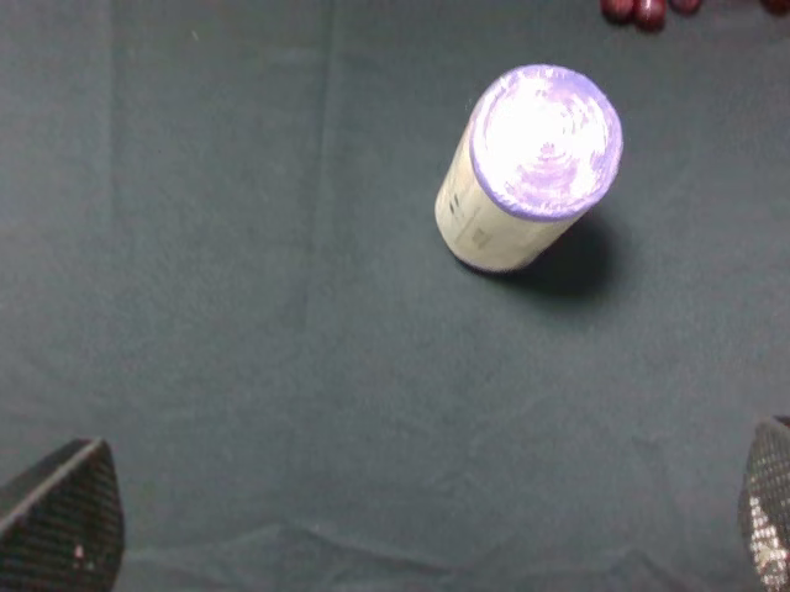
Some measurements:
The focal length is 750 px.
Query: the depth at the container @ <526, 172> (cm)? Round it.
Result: Roughly 30 centimetres from the viewpoint.
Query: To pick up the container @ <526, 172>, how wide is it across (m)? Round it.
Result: 0.06 metres wide.
